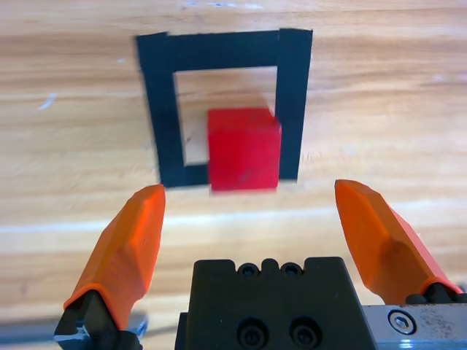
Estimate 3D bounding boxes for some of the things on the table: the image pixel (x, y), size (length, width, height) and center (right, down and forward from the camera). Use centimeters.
1. red cube: [244, 144]; [4.0, 3.9, 4.0]; [0.5, -1.8, 17.8] cm

